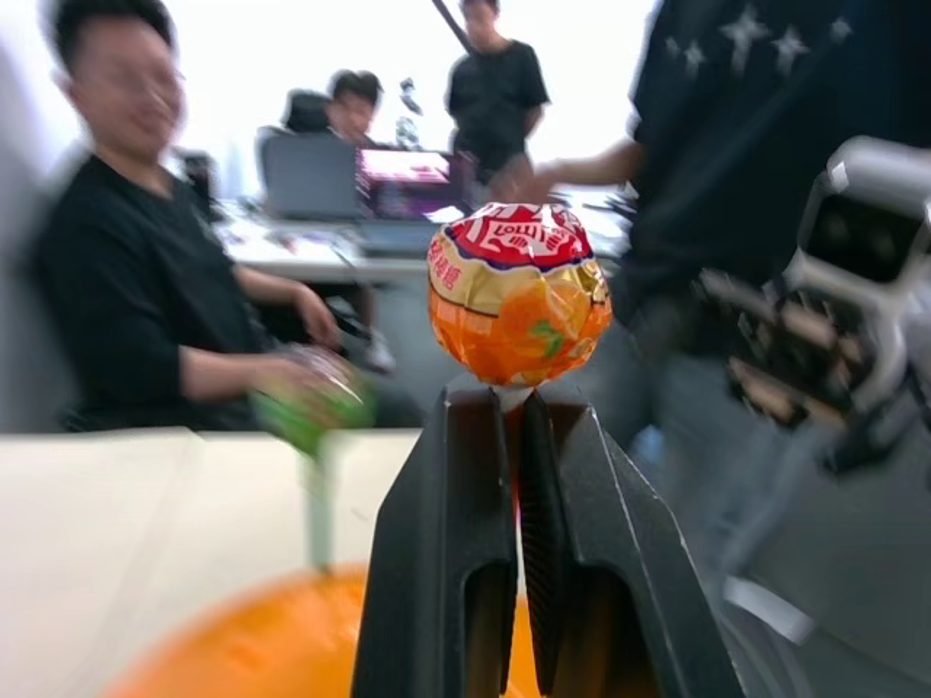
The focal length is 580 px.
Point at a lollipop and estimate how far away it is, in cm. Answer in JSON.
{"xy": [518, 290], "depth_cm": 7.8}
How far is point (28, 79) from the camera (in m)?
0.826
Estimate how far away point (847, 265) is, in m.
0.239
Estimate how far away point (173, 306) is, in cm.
93.5
